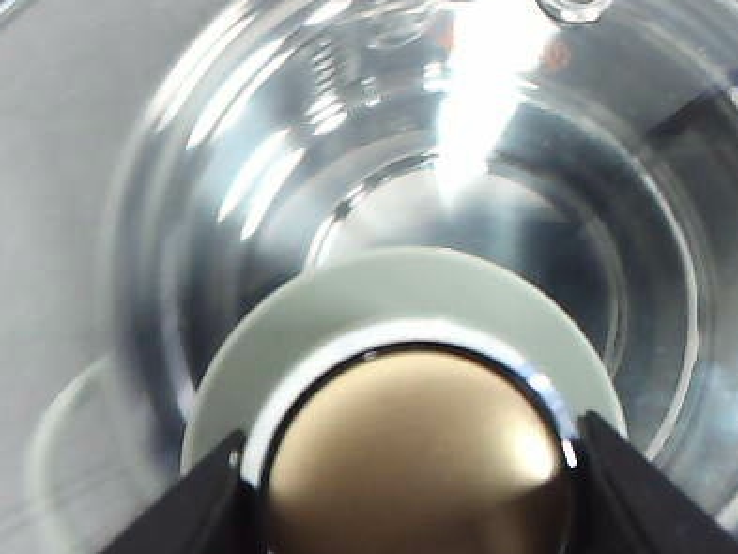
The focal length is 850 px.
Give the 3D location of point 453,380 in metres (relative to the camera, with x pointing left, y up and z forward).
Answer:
(-0.011, -0.013, 0.111)

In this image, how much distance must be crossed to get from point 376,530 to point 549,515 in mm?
22

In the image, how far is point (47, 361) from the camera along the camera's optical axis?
1.376 ft

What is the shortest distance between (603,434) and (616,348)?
0.723 ft

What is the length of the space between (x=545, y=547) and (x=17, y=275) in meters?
0.374

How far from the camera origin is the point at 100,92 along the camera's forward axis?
441mm

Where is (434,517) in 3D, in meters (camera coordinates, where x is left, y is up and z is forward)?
(-0.008, -0.030, 0.108)

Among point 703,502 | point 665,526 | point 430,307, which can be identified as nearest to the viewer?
point 665,526

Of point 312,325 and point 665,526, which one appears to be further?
point 312,325

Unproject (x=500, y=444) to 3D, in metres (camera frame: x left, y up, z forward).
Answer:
(-0.017, -0.021, 0.110)

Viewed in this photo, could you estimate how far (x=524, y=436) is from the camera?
0.110m

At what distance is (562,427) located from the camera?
4.37 inches

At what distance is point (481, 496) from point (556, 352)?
29 mm

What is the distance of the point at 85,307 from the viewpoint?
1.410 ft

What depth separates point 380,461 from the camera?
0.358 feet

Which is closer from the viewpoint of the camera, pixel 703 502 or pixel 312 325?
pixel 312 325

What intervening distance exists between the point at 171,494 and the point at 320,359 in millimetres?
24

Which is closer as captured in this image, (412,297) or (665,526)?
(665,526)

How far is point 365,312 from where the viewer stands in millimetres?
123

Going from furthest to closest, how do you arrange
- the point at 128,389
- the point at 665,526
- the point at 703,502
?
the point at 128,389 → the point at 703,502 → the point at 665,526

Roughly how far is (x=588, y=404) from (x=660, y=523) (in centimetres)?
3.6

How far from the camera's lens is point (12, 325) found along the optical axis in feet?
1.381

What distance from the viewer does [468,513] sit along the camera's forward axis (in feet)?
0.355
